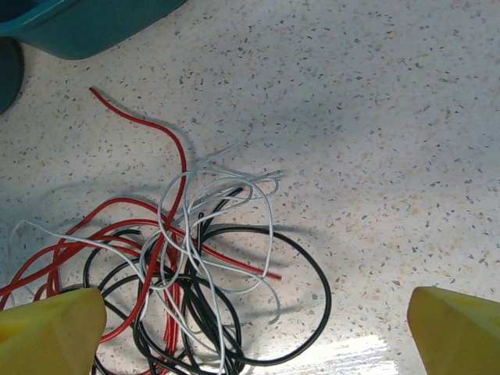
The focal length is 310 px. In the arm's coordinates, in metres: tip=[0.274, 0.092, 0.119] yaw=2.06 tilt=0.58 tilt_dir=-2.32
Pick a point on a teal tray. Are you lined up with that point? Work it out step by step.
Teal tray: pixel (87, 28)
Going straight down, the gripper lands at: (290, 257)
Gap right in the picture ≈ -0.123 m
Gap up in the picture ≈ 0.147 m
Picture right, in the arm's axes = (cos(yaw), sin(yaw)) = (cos(2.06), sin(2.06)) = (-0.470, 0.883)
Picture up, in the arm's axes = (-sin(yaw), cos(yaw)) = (-0.883, -0.470)
Move = gap right × picture right + gap up × picture up = -0.123 × (-0.470, 0.883) + 0.147 × (-0.883, -0.470) = (-0.072, -0.178) m
Goal = tip + move = (0.274, 0.092) + (-0.072, -0.178) = (0.202, -0.086) m
Length of the move = √((-0.072)² + (-0.178)²) = 0.192 m
Lined up (within 0.02 m)? 0.192 ≥ 0.02, so no
